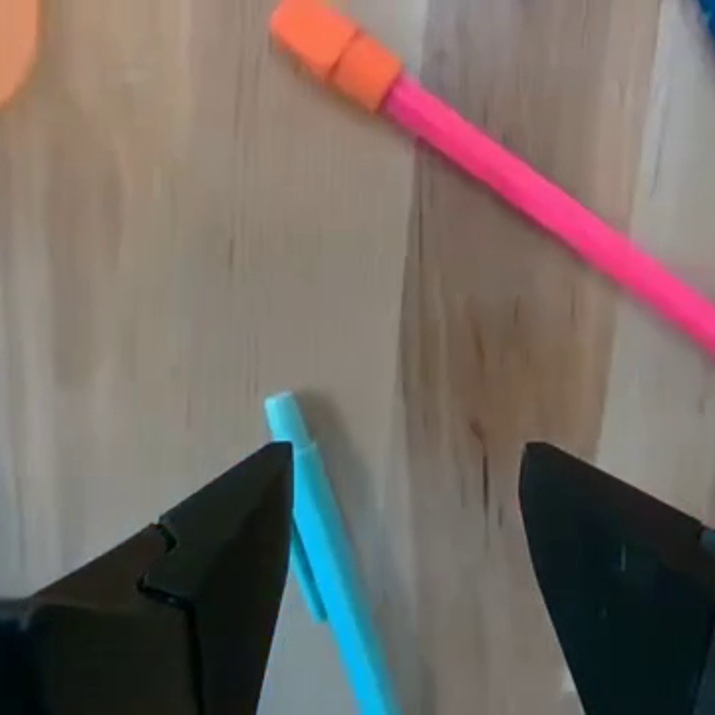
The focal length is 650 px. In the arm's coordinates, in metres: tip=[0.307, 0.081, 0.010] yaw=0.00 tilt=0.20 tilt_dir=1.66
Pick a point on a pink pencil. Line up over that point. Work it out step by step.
Pink pencil: at (344, 56)
Spot straight below the gripper: (411, 438)
Gap right in the picture ≈ -0.013 m
Gap up in the picture ≈ 0.072 m
Picture right, in the arm's axes = (cos(yaw), sin(yaw)) = (cos(0.00), sin(0.00)) = (1.000, 0.000)
Picture up, in the arm's axes = (-sin(yaw), cos(yaw)) = (0.000, 1.000)
Move = gap right × picture right + gap up × picture up = -0.013 × (1.000, 0.000) + 0.072 × (0.000, 1.000) = (-0.013, 0.072) m
Target = tip + move = (0.307, 0.081) + (-0.013, 0.072) = (0.294, 0.153) m
Distance to move = √((-0.013)² + 0.072²) = 0.073 m
Lined up before the move (within 0.02 m)? 0.073 ≥ 0.02, so no
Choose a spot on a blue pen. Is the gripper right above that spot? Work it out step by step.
Blue pen: at (326, 572)
Spot straight below the gripper: (411, 438)
Gap right in the picture ≈ -0.017 m
Gap up in the picture ≈ -0.029 m
Picture right, in the arm's axes = (cos(yaw), sin(yaw)) = (cos(0.00), sin(0.00)) = (1.000, 0.000)
Picture up, in the arm's axes = (-sin(yaw), cos(yaw)) = (0.000, 1.000)
Move = gap right × picture right + gap up × picture up = -0.017 × (1.000, 0.000) + (-0.029) × (0.000, 1.000) = (-0.017, -0.029) m
Target = tip + move = (0.307, 0.081) + (-0.017, -0.029) = (0.290, 0.052) m
Distance to move = √((-0.017)² + (-0.029)²) = 0.034 m
Lined up (within 0.02 m)? 0.034 ≥ 0.02, so no
